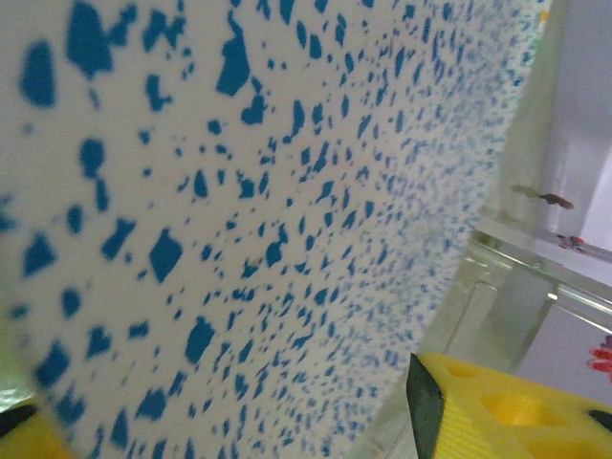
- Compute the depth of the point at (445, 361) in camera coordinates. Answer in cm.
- 8.3cm
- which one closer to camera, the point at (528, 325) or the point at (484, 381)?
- the point at (484, 381)
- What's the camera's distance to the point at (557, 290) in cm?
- 28.0cm
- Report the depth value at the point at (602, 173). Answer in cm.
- 41.3cm
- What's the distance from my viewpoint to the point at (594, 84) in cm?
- 31.6cm
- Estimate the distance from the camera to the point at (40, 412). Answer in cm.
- 6.1cm
